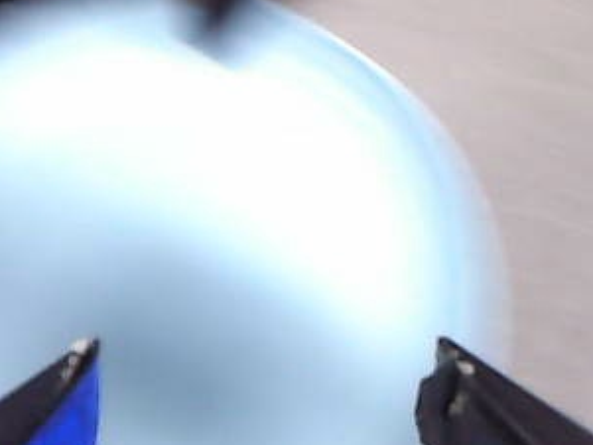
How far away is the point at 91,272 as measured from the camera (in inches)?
10.84

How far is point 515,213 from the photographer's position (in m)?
0.352

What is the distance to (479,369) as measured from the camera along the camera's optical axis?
11.8 centimetres

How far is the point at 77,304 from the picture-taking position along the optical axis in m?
0.273

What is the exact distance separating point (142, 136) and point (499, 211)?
5.71 inches

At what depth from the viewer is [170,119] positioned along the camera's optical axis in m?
0.303

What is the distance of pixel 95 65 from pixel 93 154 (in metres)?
0.035

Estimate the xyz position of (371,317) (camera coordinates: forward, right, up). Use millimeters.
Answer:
(300, 25, -32)

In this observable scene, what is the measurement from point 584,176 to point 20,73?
8.53 inches

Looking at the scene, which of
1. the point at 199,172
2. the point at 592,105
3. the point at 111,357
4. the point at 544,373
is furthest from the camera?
the point at 592,105

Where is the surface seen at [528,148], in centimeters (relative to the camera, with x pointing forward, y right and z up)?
(36.4, 9.4, 3.0)

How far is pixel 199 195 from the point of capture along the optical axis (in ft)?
0.958

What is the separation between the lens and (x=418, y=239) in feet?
1.077

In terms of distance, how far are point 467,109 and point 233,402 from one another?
0.170 metres

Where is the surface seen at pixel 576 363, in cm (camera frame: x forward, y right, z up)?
(32.7, 10.0, -5.0)

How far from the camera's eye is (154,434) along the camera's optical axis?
266mm

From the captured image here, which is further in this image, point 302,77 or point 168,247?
point 302,77

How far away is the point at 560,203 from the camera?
353 mm

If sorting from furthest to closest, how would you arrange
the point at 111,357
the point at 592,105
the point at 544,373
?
the point at 592,105 > the point at 544,373 > the point at 111,357

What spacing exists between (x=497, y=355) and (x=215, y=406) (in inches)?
4.43

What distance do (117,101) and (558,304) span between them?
6.96 inches

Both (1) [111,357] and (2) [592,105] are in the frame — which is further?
(2) [592,105]

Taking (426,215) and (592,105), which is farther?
(592,105)
